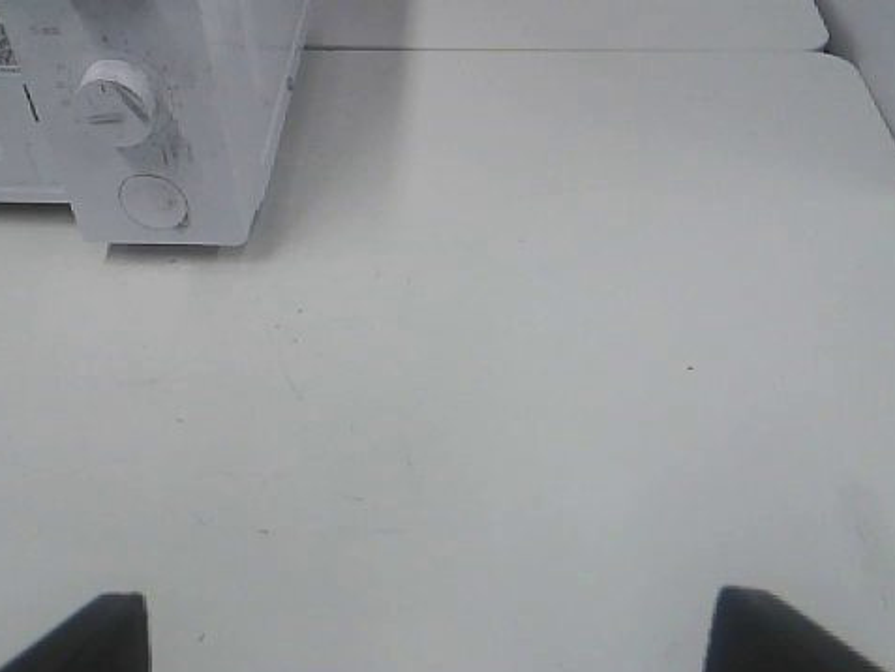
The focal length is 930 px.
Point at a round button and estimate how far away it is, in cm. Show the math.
Location: (154, 201)
Endpoints: (121, 202), (186, 202)
Span in pixels = 186 - 121 = 65 px
Actual span ≈ 3.5 cm
Depth = focal length × actual span / span in pixels = 930 × 3.5 / 65 = 50.1 cm
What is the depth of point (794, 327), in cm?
50.4
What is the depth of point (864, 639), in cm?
38.4
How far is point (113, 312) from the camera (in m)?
0.514
